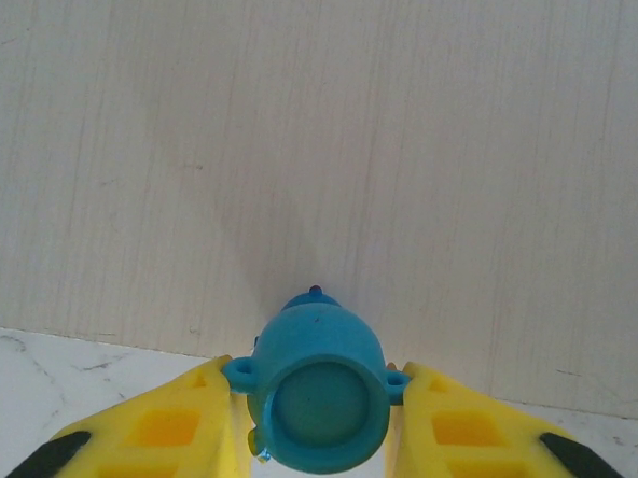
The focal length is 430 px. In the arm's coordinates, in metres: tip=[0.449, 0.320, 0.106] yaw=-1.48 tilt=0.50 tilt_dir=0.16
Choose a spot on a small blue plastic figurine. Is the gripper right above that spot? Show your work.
Small blue plastic figurine: pixel (321, 389)
Going straight down, the gripper lands at: (316, 386)
Error right in the image ≈ 0.001 m
Error up in the image ≈ 0.003 m
Image right, in the arm's axes = (cos(yaw), sin(yaw)) = (cos(-1.48), sin(-1.48)) = (0.091, -0.996)
Image up, in the arm's axes = (-sin(yaw), cos(yaw)) = (0.996, 0.091)
Move = error right · image right + error up · image up = 0.001 · (0.091, -0.996) + 0.003 · (0.996, 0.091) = (0.003, -0.001) m
New position = tip + move = (0.449, 0.320) + (0.003, -0.001) = (0.452, 0.319) m
Distance to move = √(0.003² + (-0.001)²) = 0.003 m
Lined up (within 0.02 m)? 0.003 < 0.02, so yes
